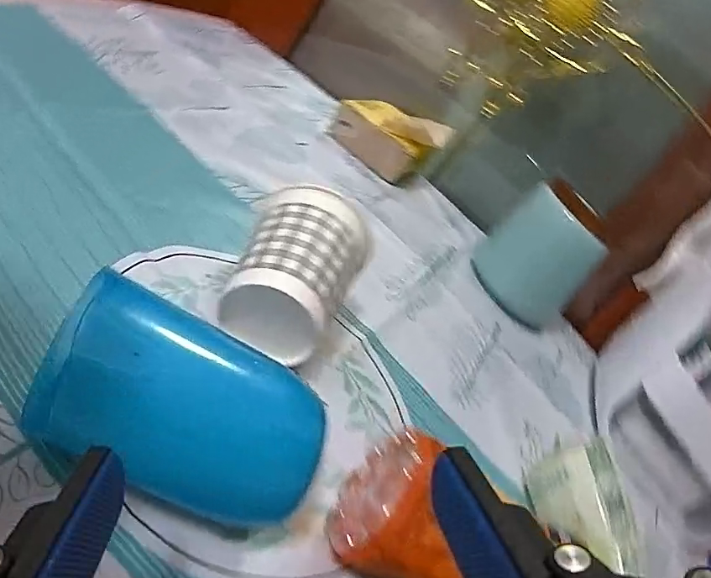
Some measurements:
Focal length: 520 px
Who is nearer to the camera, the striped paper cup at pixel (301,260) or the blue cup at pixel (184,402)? The blue cup.
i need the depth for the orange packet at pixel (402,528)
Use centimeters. 17.6 centimeters.
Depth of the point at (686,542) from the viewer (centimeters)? 43.9 centimeters.
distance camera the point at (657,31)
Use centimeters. 52.3 centimeters.
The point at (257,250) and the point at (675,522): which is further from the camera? The point at (675,522).
